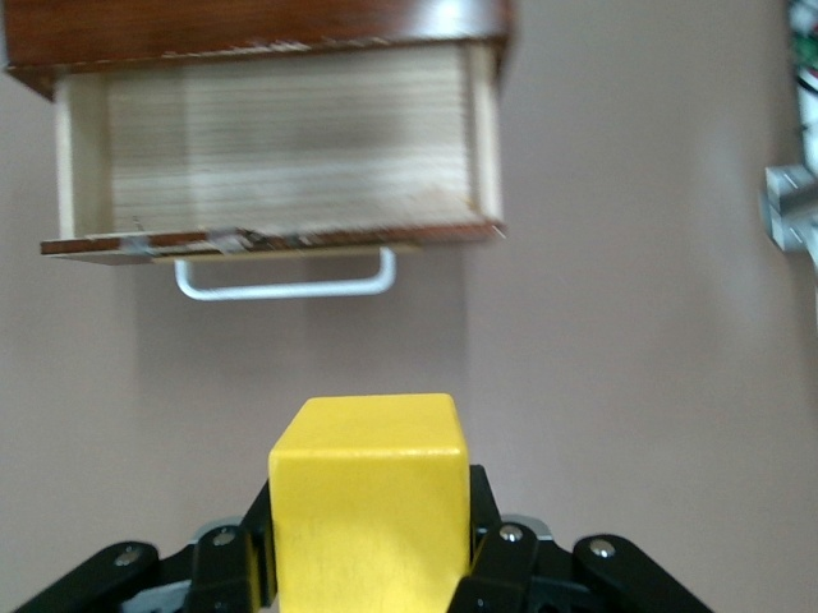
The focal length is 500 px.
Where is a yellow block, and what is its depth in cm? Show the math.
Location: (371, 469)
Endpoints: (272, 503), (468, 503)
Size in pixels = 468 - 272 = 196 px
Real size: about 5.1 cm
Depth = focal length * real size / size in pixels = 500 * 5.1 / 196 = 13.0 cm
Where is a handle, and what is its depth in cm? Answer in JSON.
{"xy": [367, 286], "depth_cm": 51.5}
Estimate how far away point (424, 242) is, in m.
0.373
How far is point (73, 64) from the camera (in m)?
0.329
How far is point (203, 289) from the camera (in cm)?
52.9
